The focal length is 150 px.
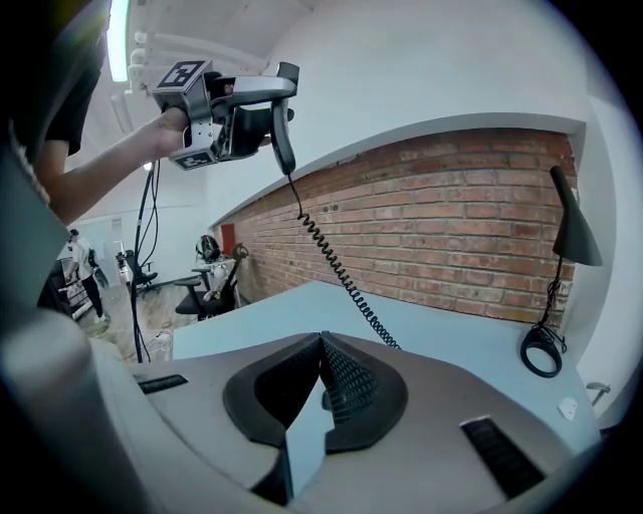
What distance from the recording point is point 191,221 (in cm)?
331.7

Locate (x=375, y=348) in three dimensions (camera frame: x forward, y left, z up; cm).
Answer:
(7.8, -3.1, -5.2)

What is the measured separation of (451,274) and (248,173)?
1578mm

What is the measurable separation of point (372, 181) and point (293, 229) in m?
0.631

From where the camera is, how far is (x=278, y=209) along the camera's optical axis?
1.156 meters

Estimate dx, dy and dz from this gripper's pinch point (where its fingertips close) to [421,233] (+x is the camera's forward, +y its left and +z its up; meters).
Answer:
(0.413, -0.388, 0.155)

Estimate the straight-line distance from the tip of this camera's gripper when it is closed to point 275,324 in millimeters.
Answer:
489

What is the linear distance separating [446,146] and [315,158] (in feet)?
1.788

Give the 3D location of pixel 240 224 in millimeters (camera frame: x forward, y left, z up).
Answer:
(1868, 1090, 475)

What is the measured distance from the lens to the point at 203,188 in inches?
133.63

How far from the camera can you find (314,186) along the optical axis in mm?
849

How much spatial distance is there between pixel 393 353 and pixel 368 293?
0.698 metres

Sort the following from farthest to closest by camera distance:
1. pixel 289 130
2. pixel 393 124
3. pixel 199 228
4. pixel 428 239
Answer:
pixel 199 228
pixel 289 130
pixel 428 239
pixel 393 124

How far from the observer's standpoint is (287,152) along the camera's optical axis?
0.542 ft

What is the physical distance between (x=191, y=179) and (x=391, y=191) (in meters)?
5.019

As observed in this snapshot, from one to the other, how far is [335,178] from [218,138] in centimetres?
70.2

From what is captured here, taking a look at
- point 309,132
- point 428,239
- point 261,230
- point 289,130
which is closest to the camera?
point 428,239

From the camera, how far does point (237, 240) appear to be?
6.761 ft

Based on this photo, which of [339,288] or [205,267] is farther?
[205,267]

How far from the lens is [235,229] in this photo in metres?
2.062

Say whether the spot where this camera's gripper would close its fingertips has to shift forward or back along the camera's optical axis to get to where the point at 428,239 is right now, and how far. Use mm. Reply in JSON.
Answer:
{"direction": "forward", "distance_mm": 398}

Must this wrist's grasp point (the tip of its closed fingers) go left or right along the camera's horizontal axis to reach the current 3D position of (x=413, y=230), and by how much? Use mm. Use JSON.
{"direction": "right", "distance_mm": 365}

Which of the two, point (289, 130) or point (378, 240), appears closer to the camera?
point (378, 240)

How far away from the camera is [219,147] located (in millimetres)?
147

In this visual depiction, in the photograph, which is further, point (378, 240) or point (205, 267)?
point (205, 267)

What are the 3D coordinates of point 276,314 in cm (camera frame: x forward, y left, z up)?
(59.8, 18.8, -22.9)

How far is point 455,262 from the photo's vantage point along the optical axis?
1.465ft
